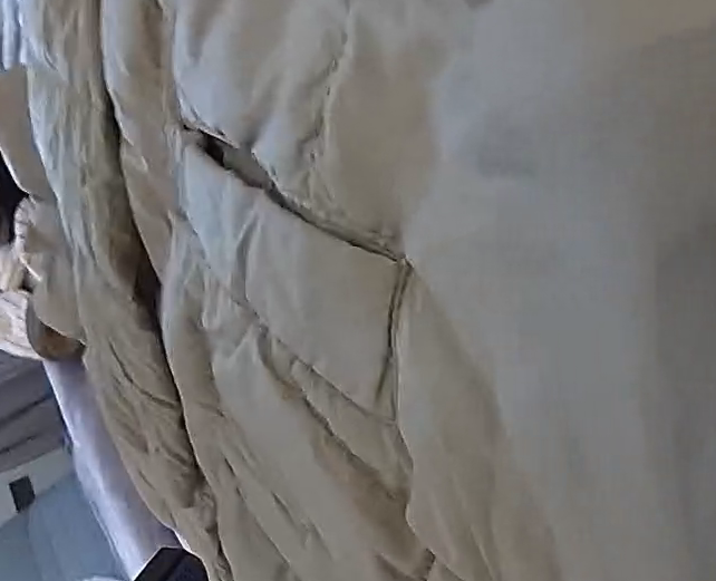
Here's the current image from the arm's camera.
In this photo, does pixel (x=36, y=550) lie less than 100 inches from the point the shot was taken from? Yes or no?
Yes
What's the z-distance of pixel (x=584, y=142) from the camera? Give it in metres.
Around 0.066 metres.
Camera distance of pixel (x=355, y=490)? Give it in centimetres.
Roughly 13.8 centimetres.
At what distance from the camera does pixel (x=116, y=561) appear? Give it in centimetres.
153.7 centimetres from the camera.
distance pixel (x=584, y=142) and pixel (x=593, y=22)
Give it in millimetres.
Estimated: 12 millimetres.
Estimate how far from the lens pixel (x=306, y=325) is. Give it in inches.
Pixel (x=306, y=325) sits about 5.2 inches away.
